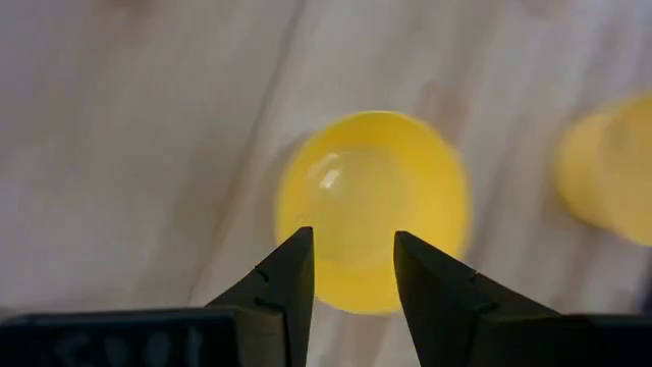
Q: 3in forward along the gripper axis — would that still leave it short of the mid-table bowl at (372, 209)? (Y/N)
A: Y
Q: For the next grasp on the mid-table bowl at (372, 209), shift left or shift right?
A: Right for the mid-table bowl at (372, 209).
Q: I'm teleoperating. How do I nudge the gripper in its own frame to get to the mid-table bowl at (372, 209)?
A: You'd move 0.8in to the right, 1.6in down and 4.7in forward.
